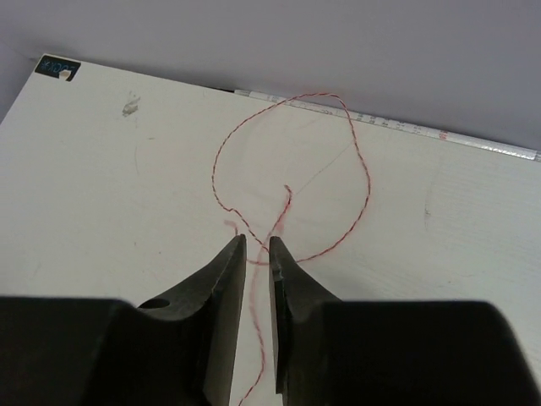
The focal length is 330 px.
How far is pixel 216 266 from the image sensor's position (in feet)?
0.346

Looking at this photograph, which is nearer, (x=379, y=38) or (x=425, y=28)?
(x=425, y=28)

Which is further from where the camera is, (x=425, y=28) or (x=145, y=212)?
(x=145, y=212)

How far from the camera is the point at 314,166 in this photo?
317mm

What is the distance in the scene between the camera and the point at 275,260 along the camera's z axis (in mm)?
111

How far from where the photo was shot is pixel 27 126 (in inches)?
20.21

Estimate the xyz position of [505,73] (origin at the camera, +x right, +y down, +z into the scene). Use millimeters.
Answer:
(147, -84, 204)

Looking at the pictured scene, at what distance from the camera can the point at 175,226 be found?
353mm

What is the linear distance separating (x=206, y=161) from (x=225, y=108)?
0.066 m

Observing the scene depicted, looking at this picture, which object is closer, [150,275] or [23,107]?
[150,275]

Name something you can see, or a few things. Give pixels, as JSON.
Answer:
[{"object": "pale red-white wire", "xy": [369, 181]}]

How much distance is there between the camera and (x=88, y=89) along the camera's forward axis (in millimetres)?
485

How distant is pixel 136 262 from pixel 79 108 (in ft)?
0.895

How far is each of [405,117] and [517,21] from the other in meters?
0.126

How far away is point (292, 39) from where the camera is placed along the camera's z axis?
0.264 meters

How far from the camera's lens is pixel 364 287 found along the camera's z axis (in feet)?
0.878

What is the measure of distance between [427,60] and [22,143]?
564mm

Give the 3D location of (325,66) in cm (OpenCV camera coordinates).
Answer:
(4.7, -12.0, 27.9)
